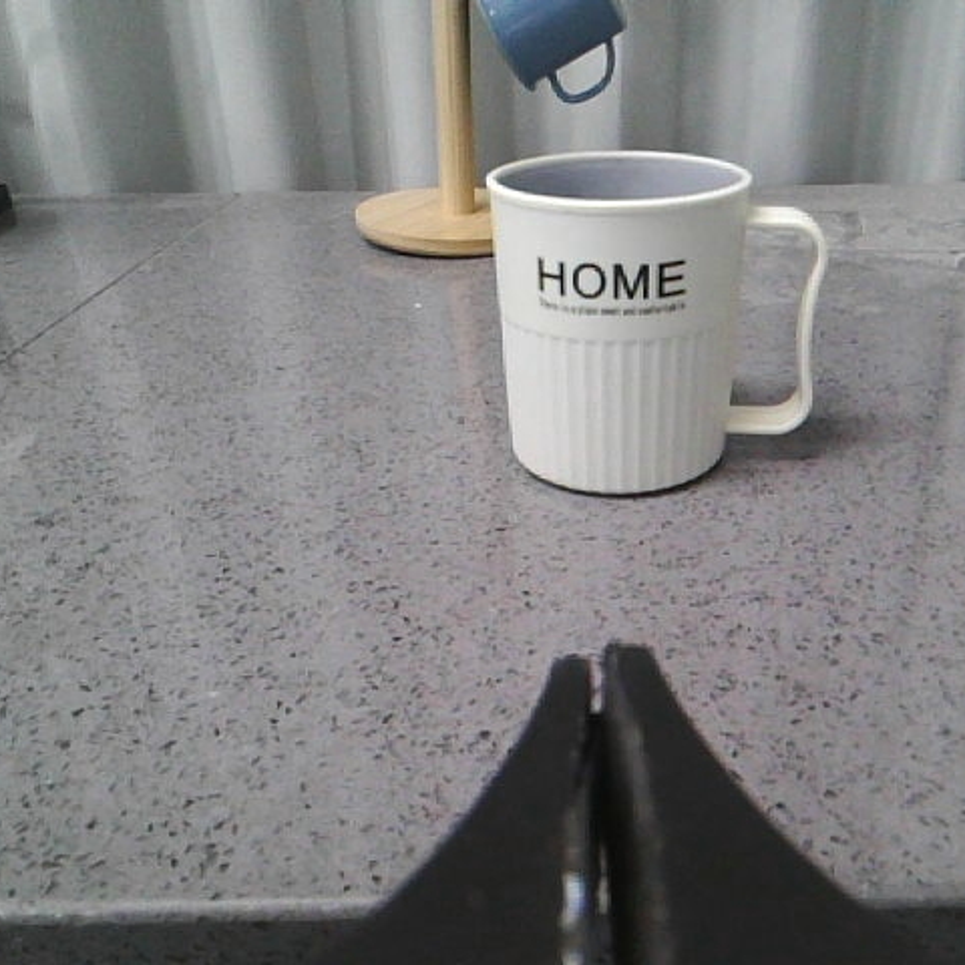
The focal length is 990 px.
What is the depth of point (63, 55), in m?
0.693
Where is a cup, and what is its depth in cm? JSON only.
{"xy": [620, 324], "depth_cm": 29.4}
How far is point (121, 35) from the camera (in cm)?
70.8
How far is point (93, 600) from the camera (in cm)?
27.5
